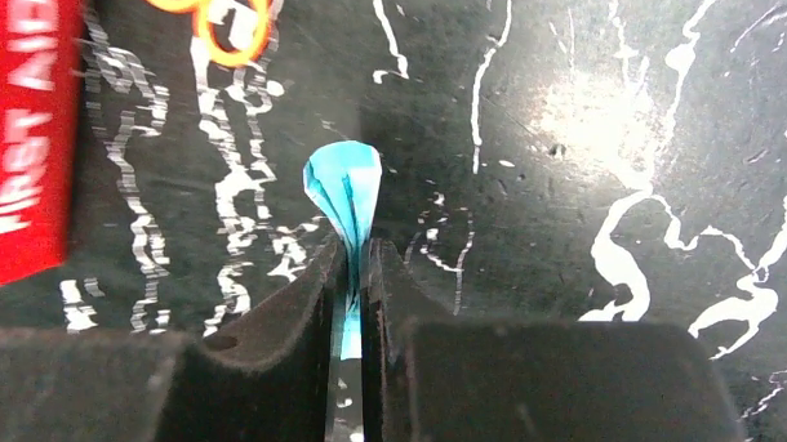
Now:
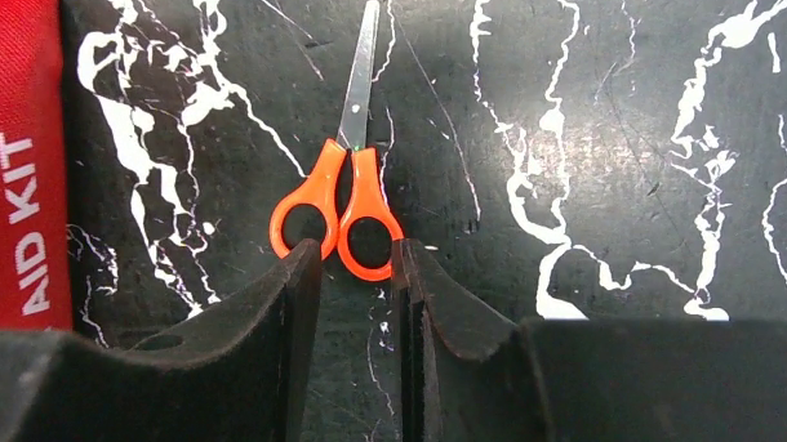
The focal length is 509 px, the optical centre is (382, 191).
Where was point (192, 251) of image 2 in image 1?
[249, 110]
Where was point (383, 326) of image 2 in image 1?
[431, 233]
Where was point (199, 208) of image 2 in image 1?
[272, 64]
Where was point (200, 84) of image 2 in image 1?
out of view
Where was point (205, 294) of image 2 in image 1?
[253, 158]
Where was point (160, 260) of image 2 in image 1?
[211, 112]
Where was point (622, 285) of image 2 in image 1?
[686, 246]
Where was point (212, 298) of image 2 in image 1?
[260, 164]
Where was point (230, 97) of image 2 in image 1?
out of view
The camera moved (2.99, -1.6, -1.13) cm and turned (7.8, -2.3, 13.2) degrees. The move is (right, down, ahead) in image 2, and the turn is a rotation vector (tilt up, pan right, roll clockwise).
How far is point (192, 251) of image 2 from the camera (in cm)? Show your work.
In image 1: (249, 110)
Lens distortion: small
Without the rotation = (249, 110) rotated by (-7.8, 2.3, -13.2) degrees = (265, 209)
Shift in x = 265 − 192 = 73 px
Pixels from centre = 265 − 382 = -117 px
Depth = (focal length × move right − pixels from centre × move ahead) / shift = (509 × 2.99 − (-117) × (-1.13)) / 73 = (1521.91 − 132.21) / 73 = 1389.7 / 73 = 19.0 cm
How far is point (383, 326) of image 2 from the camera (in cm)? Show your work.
In image 1: (431, 233)
Lens distortion: small
Without the rotation = (431, 233) rotated by (-7.8, 2.3, -13.2) degrees = (469, 289)
Shift in x = 469 − 383 = 86 px
Pixels from centre = 469 − 382 = 87 px
Depth = (focal length × move right − pixels from centre × move ahead) / shift = (509 × 2.99 − 87 × (-1.13)) / 86 = (1521.91 − (-98.31)) / 86 = 1620.22 / 86 = 18.8 cm
